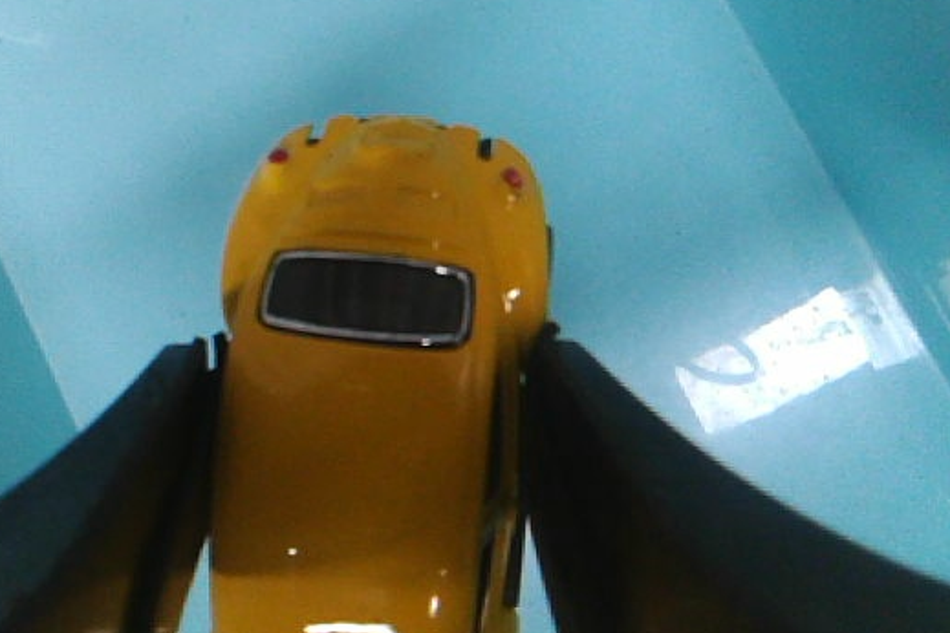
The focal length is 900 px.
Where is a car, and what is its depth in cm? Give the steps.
Pixel: (387, 268)
Opposite edges: (223, 391), (517, 406)
Size in pixels = √((517 − 223)² + (406 − 391)²) = 294 px
Real size ≈ 3.8 cm
Depth = focal length × real size ÷ size in pixels = 900 × 3.8 ÷ 294 = 11.6 cm
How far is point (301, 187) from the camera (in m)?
0.121
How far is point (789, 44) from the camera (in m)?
0.216
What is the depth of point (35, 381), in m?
0.262
